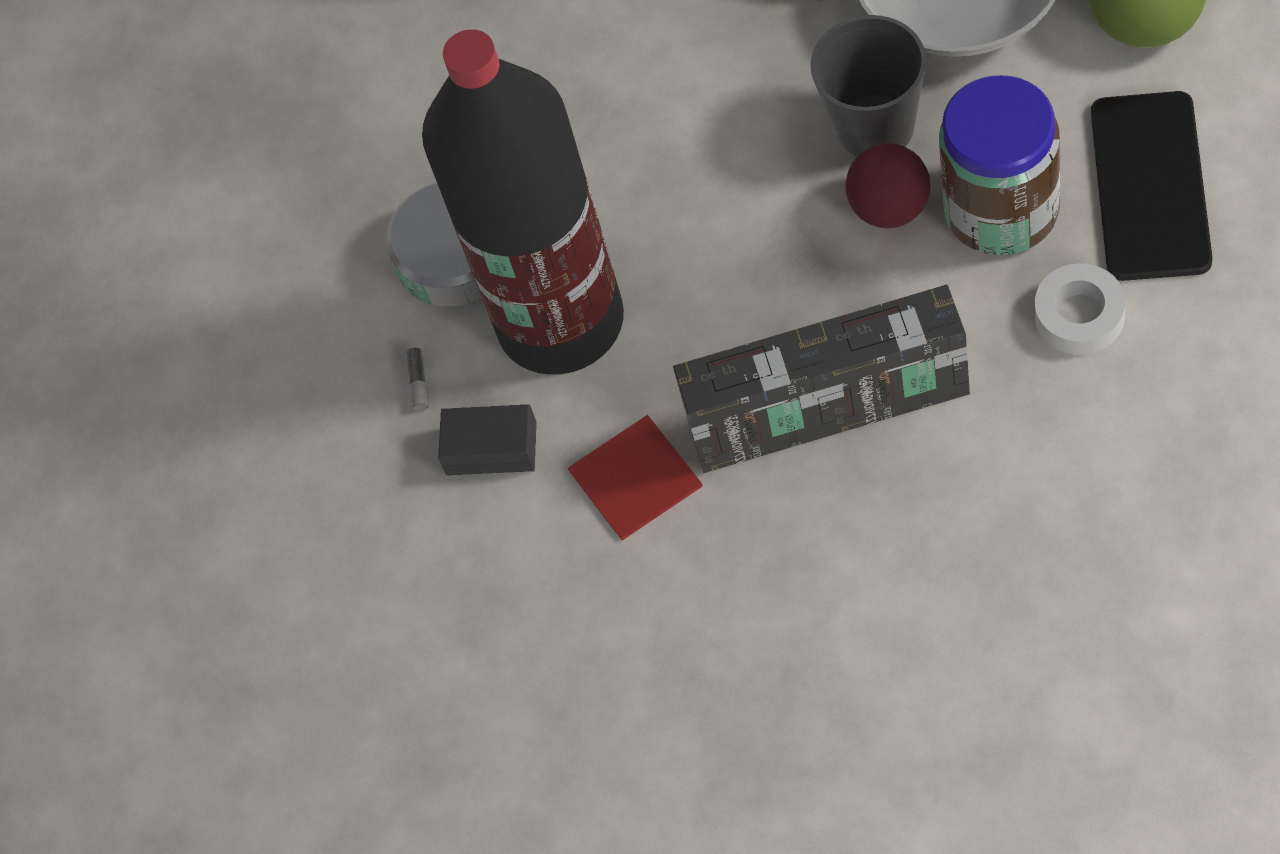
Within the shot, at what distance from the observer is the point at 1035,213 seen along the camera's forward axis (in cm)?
172.4

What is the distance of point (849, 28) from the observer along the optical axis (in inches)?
70.01

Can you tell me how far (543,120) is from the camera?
1.563 metres

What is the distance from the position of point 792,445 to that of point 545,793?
278 millimetres

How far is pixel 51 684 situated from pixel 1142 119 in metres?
0.813

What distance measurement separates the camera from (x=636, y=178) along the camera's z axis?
1834 millimetres

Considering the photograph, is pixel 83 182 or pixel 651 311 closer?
pixel 651 311

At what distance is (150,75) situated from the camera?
6.344ft

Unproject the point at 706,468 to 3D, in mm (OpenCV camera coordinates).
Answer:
(43, 27, 1718)

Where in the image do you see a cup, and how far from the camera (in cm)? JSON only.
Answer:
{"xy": [870, 79], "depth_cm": 182.0}

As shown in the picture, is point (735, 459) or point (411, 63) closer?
point (735, 459)

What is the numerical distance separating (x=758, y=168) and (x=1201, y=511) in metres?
0.390

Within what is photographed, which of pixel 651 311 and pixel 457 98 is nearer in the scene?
pixel 457 98

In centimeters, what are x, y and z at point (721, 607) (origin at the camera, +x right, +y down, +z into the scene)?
(5.1, 11.4, 167.9)

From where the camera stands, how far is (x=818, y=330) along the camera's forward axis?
5.462ft

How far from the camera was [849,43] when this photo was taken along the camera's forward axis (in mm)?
1789

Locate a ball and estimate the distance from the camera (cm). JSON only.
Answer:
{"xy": [887, 185], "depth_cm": 174.2}

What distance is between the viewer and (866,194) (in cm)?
174.8

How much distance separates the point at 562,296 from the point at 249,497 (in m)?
0.258
